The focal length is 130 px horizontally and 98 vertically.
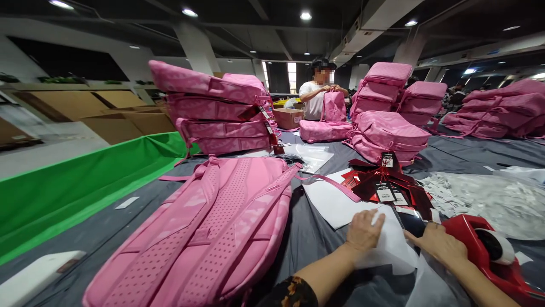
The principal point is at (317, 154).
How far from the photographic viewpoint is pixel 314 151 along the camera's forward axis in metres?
0.908

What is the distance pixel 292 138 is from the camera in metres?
1.128

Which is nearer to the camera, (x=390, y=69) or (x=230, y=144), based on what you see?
(x=230, y=144)

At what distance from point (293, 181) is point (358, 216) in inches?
13.29

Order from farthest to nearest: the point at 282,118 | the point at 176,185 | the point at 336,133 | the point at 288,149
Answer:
1. the point at 282,118
2. the point at 336,133
3. the point at 288,149
4. the point at 176,185

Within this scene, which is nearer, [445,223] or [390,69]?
[445,223]

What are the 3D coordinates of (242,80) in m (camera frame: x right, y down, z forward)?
(-0.674, -0.878, 1.202)

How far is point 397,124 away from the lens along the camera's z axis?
35.45 inches

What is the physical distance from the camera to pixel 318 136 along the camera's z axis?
104.2cm

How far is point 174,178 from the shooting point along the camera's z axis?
24.76 inches

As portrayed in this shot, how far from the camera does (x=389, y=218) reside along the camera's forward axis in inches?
17.74

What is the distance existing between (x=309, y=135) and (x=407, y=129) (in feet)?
2.110

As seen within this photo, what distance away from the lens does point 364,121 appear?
3.024 ft

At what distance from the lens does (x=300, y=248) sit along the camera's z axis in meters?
0.367

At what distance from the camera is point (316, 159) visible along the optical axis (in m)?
0.807

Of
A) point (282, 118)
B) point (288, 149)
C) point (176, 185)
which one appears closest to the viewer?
point (176, 185)

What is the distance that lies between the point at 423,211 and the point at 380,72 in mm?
1192

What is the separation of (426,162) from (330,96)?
1.091m

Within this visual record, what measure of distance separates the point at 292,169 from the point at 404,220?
0.439 meters

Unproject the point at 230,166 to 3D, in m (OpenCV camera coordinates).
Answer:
(-0.324, 0.058, 0.502)

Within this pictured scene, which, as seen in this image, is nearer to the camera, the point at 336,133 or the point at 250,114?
the point at 250,114

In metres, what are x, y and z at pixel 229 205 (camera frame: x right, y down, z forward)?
(-0.241, 0.185, 0.367)

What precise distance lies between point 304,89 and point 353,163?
123.8 cm
